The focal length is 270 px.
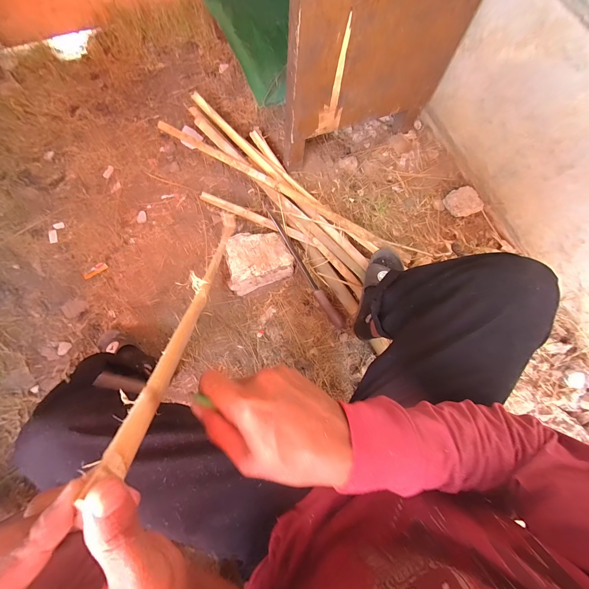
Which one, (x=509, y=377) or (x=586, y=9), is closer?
(x=509, y=377)

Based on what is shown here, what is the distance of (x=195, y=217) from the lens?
3.098 feet

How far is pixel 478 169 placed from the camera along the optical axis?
0.933 m

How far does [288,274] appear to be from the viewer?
84.7 centimetres

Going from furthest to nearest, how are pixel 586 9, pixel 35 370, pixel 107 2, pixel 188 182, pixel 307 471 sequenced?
pixel 107 2 > pixel 188 182 > pixel 35 370 > pixel 586 9 > pixel 307 471

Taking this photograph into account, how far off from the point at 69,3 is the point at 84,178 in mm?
778

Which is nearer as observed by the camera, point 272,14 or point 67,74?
point 272,14

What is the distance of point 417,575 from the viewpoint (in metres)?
0.222

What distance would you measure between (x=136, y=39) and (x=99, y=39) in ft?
0.564

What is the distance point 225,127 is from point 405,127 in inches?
26.87

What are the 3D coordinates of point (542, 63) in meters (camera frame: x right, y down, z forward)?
(0.628, -0.584, 0.690)

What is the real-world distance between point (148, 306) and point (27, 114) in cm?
93.4

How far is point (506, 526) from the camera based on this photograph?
0.230m

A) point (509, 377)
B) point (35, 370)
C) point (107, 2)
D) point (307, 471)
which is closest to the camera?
point (307, 471)

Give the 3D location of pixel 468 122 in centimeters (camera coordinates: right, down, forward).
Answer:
(57.9, -57.2, 91.0)

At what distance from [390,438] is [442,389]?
0.695ft

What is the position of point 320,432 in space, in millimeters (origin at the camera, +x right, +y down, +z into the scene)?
(19, 99, 198)

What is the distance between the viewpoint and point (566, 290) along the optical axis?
77.2 cm

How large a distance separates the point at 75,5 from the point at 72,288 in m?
1.195

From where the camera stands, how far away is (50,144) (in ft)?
3.365

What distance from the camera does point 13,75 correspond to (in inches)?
43.43

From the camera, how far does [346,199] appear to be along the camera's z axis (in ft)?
3.040
